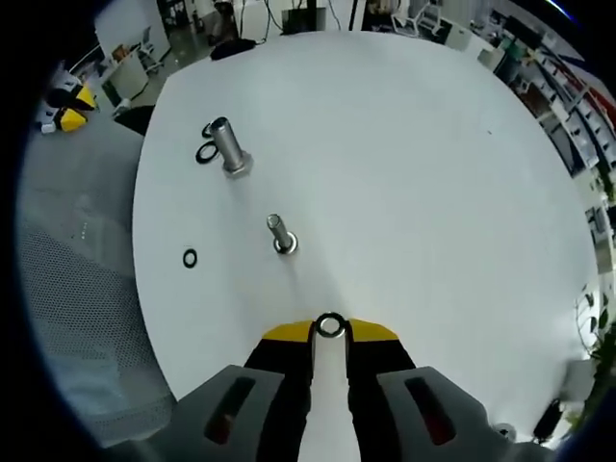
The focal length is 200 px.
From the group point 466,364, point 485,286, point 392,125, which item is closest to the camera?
point 466,364

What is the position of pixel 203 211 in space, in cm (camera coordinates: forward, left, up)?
(18.3, 12.2, 2.0)

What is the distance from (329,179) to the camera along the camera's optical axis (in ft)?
0.649

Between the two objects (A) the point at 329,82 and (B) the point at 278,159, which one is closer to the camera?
(B) the point at 278,159

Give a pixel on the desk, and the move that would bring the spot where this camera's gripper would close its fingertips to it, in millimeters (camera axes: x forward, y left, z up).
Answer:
(433,173), offset (81, -119, 123)

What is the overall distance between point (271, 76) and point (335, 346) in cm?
38.4

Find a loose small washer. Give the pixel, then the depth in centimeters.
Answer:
(190, 258), 16.8 centimeters

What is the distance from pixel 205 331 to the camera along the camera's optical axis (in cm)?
14.8

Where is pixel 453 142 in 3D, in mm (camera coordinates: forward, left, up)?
(231, -189, 127)

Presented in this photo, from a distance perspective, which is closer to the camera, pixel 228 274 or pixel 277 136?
pixel 228 274

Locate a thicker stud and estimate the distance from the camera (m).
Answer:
(227, 146), 0.157 m

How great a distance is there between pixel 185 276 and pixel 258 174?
0.128m

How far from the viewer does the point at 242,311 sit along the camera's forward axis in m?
0.156

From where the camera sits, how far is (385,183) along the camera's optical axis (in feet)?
0.655

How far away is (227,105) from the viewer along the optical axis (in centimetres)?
23.6

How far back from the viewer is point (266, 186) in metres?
0.193

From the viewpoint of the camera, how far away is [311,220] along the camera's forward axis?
184mm

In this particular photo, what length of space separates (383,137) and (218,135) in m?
0.182

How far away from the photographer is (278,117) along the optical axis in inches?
8.86

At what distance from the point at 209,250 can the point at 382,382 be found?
177 mm
